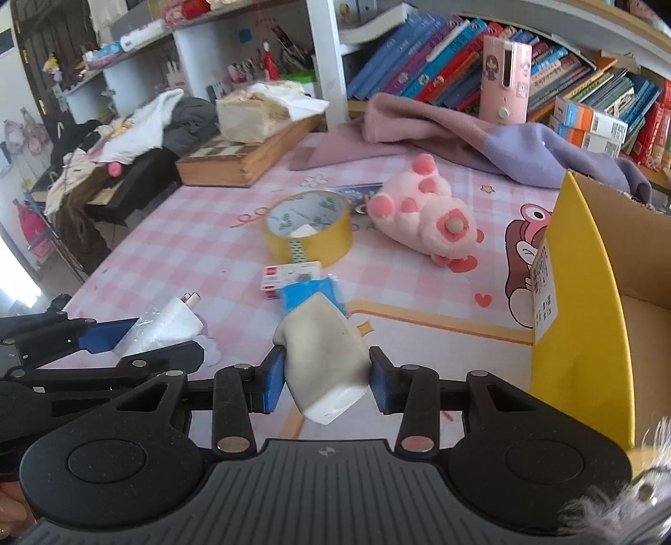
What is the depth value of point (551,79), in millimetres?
about 357 mm

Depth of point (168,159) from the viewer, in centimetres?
about 57.2 cm

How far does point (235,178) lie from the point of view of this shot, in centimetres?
about 43.7 cm

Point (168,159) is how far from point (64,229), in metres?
about 0.336 m

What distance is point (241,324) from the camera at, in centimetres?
about 27.6 cm

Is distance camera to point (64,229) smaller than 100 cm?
yes

